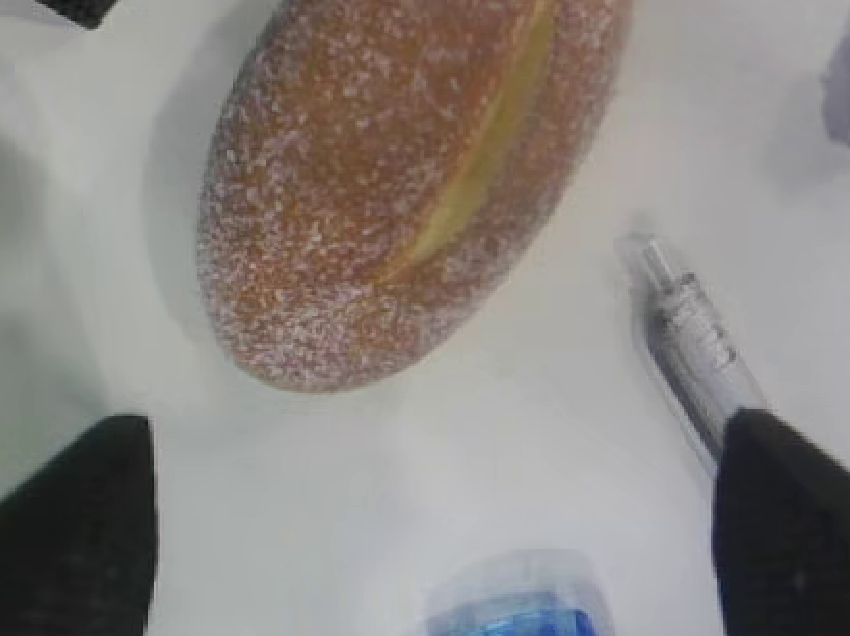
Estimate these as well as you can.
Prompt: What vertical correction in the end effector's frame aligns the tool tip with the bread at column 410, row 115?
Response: 2.9 cm up

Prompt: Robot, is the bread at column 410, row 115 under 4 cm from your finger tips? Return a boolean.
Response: false

